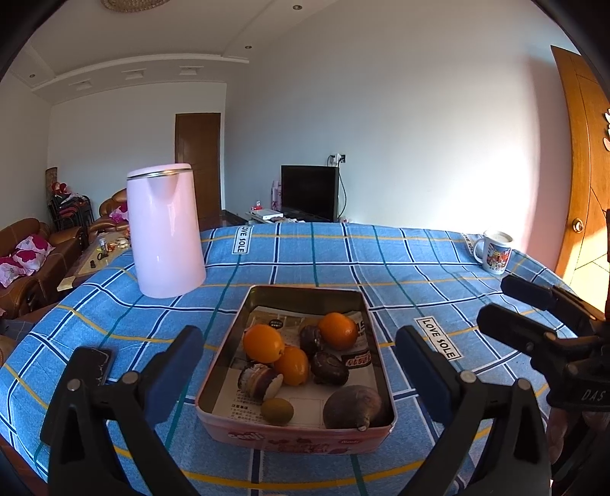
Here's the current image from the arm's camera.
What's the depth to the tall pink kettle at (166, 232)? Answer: 32.0 cm
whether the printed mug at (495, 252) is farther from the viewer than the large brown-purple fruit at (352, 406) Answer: yes
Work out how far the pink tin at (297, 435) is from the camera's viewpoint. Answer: 12.6 cm
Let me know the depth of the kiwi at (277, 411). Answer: 16.2 cm
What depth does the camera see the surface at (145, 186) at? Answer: 27.9 cm
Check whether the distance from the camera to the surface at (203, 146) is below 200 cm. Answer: no
